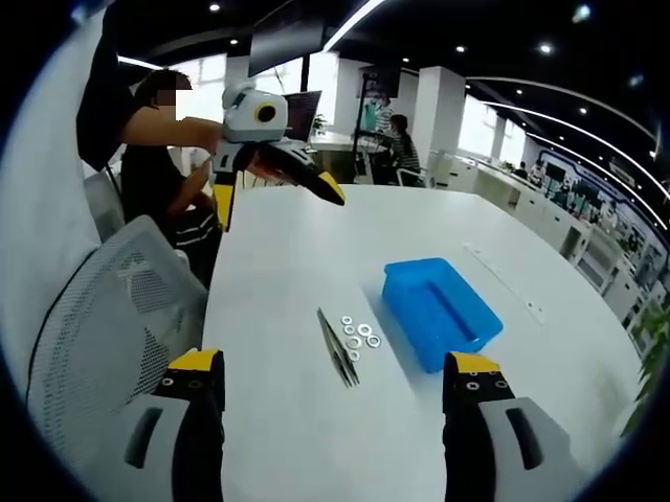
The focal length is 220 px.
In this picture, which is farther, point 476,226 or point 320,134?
point 320,134

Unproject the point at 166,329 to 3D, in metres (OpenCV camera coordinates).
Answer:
(-0.222, 0.098, 0.214)

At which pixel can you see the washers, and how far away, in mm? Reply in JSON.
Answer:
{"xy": [363, 329], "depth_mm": 282}

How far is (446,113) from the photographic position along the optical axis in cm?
318.5

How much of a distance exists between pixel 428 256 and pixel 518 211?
247.2 centimetres

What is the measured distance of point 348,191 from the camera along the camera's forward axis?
734mm

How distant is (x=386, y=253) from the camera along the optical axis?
17.26 inches

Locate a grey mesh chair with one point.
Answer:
[106,345]

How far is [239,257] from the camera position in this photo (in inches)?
15.08

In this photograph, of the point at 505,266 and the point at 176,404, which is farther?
the point at 505,266

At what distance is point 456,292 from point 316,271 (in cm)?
23.6

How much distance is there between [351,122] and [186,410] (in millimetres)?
4678

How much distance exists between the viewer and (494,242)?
55.2cm

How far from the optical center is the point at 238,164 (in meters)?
0.25

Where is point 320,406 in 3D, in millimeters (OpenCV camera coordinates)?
(-16, 157, 191)

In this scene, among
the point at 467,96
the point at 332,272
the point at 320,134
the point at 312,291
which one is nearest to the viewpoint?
the point at 312,291

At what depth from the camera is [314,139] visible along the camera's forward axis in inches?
88.72

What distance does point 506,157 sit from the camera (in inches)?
171.47

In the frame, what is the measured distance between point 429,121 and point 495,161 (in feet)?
7.25
